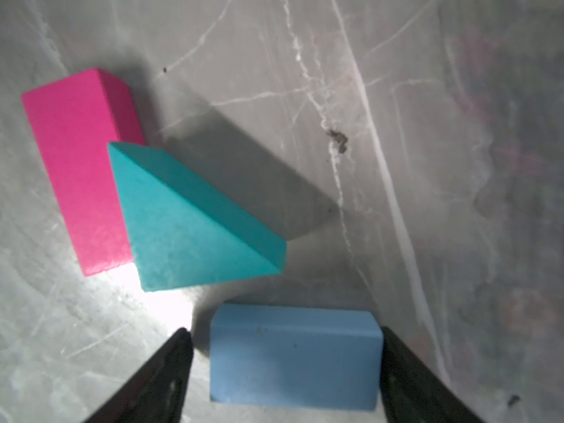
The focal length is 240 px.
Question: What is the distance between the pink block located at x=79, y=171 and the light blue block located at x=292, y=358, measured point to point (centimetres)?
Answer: 9.0 cm.

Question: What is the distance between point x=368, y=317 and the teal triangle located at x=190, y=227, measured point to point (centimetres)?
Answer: 7.2 cm.

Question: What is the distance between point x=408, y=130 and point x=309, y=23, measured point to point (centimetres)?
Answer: 5.1 cm.

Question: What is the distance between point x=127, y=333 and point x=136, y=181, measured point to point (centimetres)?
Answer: 7.0 cm.

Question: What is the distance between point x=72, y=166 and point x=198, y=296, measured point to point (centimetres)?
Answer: 6.1 cm.

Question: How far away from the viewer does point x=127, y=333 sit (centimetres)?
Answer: 9.7 cm.

